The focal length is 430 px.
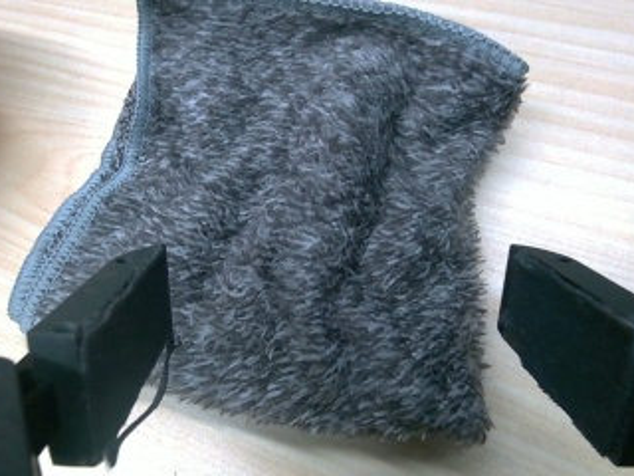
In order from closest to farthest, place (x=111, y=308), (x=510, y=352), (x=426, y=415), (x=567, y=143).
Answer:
(x=111, y=308) → (x=426, y=415) → (x=510, y=352) → (x=567, y=143)

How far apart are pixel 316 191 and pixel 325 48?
0.196 ft

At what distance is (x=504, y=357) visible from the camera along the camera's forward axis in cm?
13.4

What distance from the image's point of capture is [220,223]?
0.455 ft

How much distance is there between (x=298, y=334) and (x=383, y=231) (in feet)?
0.129

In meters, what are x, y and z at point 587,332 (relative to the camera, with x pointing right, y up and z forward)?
(0.044, -0.015, 0.072)

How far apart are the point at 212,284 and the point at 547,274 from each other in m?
0.091

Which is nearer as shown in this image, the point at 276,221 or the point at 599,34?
the point at 276,221

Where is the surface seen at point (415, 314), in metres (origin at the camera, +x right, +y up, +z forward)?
(0.027, -0.021, 0.122)

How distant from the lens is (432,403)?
0.113m

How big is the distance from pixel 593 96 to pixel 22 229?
0.228 meters

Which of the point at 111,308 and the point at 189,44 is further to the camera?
the point at 189,44

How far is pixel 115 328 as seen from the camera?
69mm

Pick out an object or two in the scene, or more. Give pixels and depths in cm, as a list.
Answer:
- cloth (296, 229): 12.6 cm

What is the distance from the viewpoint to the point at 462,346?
0.390 feet

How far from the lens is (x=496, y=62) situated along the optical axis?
0.136 m

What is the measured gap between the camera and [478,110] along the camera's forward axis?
14.1 cm

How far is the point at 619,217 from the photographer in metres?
0.148
